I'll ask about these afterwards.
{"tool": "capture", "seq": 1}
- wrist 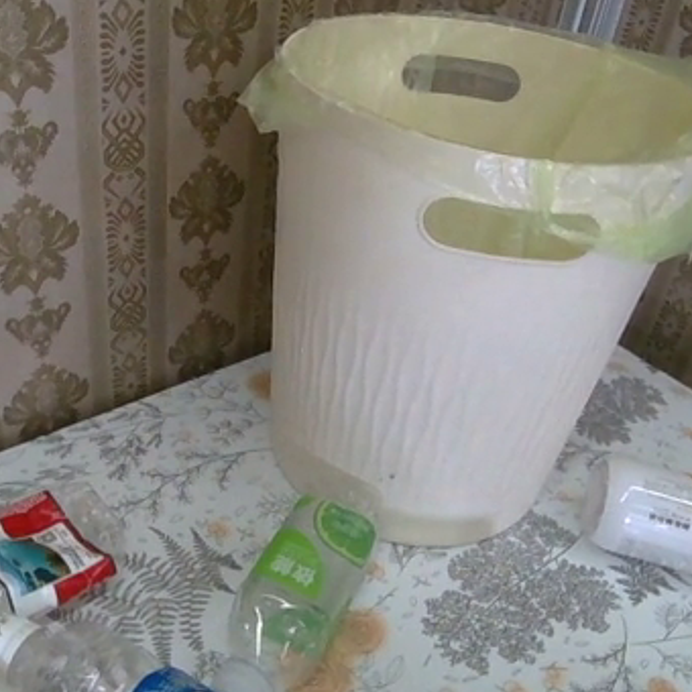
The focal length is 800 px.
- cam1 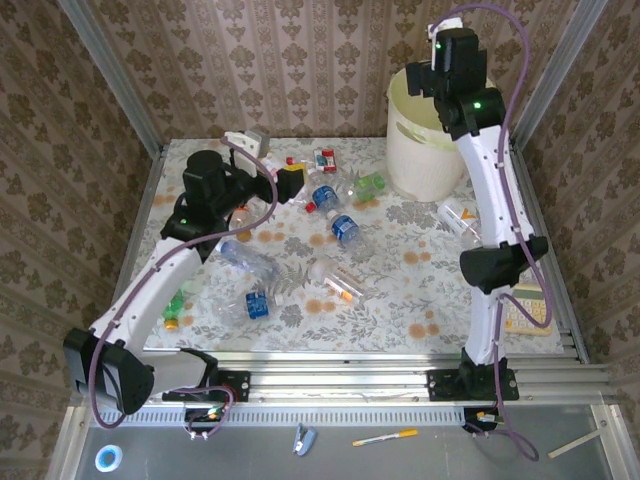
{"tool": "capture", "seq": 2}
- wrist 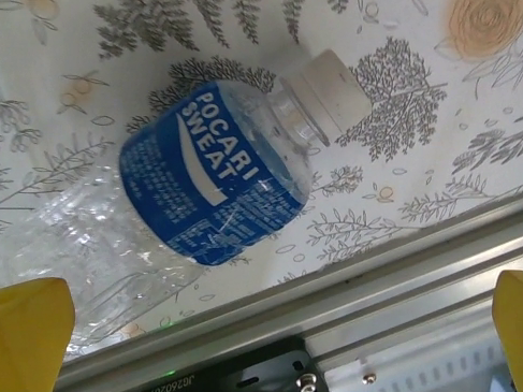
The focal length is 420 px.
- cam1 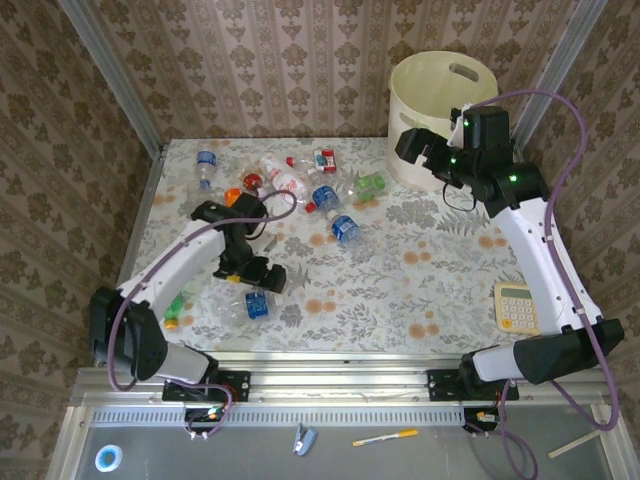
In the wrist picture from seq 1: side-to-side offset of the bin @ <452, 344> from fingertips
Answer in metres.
The side-to-side move that centers the gripper on the bin @ <452, 344> is 0.09 m right.

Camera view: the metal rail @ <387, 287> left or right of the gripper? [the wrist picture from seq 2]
To line up with the metal rail @ <387, 287>, the gripper must shift right.

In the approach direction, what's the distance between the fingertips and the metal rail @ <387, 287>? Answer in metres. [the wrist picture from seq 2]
The remaining forward travel before the fingers are even with the metal rail @ <387, 287> is 0.13 m.

